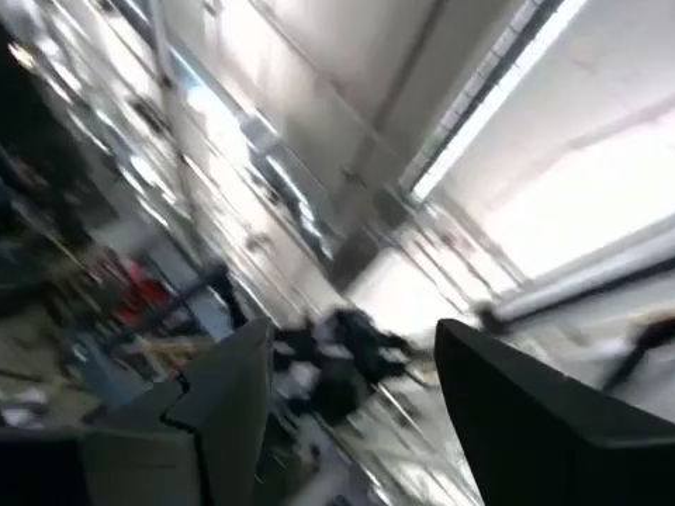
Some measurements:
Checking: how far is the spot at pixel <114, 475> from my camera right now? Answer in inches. 1.5
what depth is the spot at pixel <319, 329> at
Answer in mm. 641
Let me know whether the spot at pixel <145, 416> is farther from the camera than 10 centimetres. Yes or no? No.
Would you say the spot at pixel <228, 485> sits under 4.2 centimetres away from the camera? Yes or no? No.
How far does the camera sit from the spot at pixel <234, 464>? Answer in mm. 72
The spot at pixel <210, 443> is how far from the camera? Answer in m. 0.061
